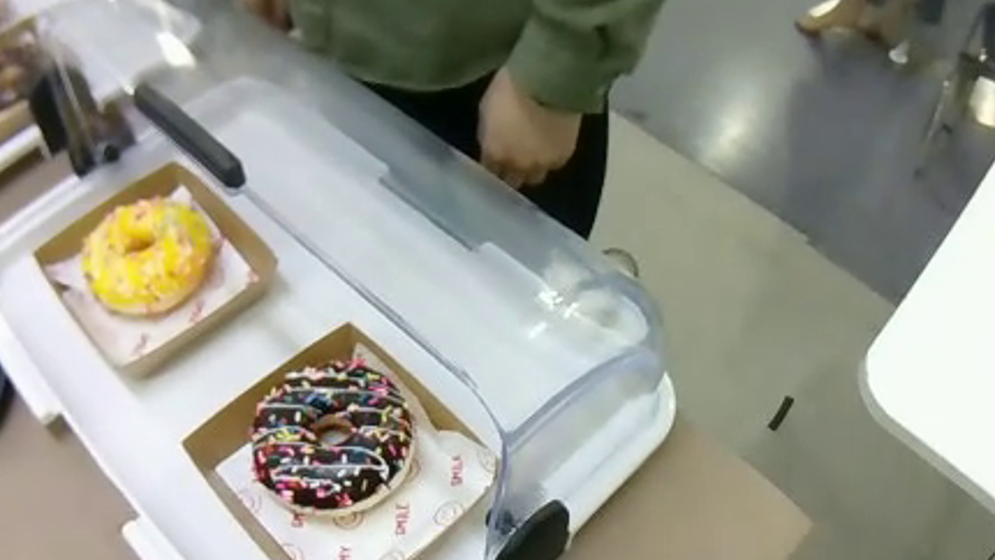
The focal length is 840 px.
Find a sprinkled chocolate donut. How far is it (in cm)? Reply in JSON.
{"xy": [332, 431], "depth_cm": 45.9}
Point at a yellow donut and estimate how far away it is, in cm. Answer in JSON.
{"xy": [146, 258], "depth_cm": 51.7}
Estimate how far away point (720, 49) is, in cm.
227.0
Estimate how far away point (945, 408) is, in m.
0.56
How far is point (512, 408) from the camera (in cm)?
32.0
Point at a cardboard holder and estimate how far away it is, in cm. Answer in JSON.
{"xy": [260, 264], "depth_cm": 55.4}
